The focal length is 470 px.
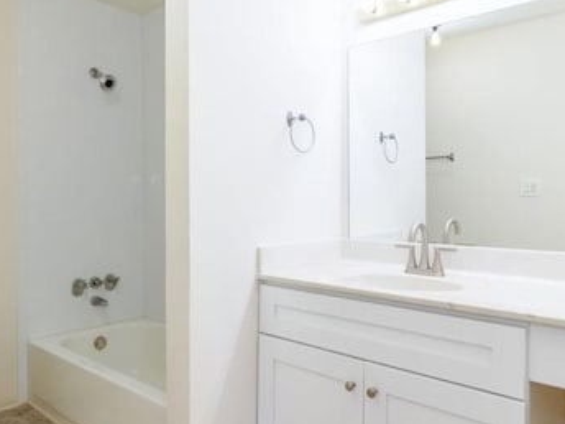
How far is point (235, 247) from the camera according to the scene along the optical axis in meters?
1.64

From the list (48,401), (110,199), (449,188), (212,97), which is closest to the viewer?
(212,97)

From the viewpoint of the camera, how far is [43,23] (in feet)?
8.79

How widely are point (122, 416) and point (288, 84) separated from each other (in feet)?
4.96

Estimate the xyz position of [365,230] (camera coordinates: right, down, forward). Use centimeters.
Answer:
(37, 8, 208)

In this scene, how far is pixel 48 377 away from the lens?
2.48 metres

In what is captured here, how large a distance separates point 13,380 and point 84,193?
109 centimetres

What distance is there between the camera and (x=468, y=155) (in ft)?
5.99

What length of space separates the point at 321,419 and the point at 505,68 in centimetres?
141

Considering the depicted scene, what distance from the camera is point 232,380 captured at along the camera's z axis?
5.41 ft

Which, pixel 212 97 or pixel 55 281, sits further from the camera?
pixel 55 281

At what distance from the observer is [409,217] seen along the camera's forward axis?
6.38 feet

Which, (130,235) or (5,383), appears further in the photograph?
(130,235)

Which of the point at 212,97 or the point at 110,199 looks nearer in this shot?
the point at 212,97

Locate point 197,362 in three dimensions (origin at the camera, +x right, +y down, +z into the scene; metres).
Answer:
(-0.27, 0.48, 1.53)

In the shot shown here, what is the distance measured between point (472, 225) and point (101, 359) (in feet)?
7.22

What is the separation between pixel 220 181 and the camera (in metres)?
1.58

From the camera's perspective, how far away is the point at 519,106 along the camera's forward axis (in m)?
1.70

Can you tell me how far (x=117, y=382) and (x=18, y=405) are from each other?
38.6 inches

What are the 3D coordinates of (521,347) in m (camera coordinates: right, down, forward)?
(0.57, 0.32, 1.13)

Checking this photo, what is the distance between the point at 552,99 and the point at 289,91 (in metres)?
0.94

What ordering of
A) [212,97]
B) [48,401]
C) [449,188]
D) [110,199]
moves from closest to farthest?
[212,97], [449,188], [48,401], [110,199]

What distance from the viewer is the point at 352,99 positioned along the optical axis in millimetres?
2103
